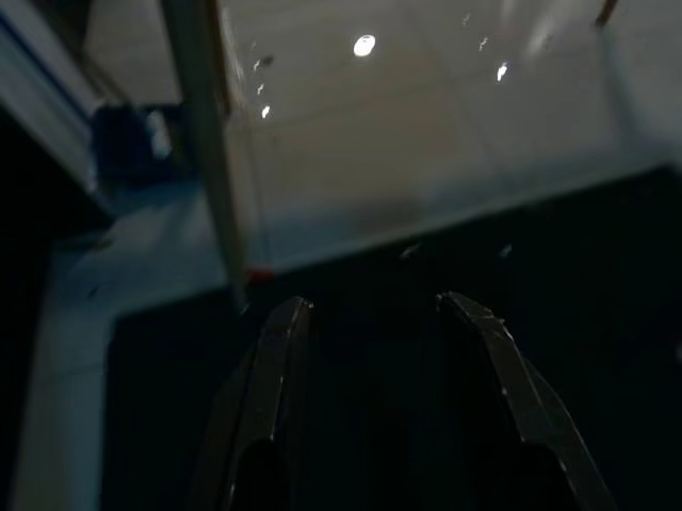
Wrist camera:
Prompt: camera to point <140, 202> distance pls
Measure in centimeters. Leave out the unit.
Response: 105.8

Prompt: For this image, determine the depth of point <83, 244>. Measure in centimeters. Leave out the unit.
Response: 101.5

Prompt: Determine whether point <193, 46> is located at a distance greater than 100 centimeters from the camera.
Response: Nope

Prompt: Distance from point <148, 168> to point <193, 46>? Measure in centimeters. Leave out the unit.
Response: 57.5

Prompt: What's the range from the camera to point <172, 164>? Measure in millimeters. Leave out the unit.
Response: 1024

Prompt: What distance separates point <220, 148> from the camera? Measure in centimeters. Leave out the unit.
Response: 63.5

